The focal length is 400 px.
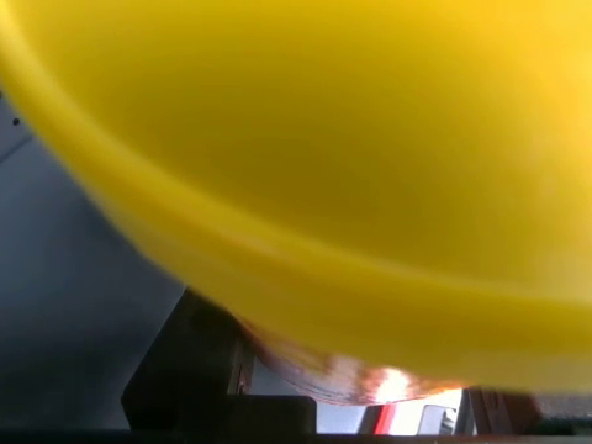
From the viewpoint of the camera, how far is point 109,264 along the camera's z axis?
25.6cm

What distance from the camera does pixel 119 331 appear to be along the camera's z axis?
0.780 feet

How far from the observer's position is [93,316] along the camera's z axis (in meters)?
0.239

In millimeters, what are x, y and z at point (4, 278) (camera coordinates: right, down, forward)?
(-167, 32, 242)

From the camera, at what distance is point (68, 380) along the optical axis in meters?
0.221

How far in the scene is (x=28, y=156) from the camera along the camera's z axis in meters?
0.284

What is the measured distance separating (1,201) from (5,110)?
2.33 inches

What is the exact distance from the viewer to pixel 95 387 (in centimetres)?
22.2

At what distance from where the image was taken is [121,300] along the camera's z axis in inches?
9.71

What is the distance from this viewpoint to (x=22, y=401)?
0.700 feet

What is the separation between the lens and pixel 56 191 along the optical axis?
0.899 feet

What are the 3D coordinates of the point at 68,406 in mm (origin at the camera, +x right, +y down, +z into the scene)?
(-117, 96, 215)

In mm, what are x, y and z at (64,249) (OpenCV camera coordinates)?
(-141, 17, 256)

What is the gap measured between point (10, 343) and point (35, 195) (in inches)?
3.73

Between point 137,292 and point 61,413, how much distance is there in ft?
0.234
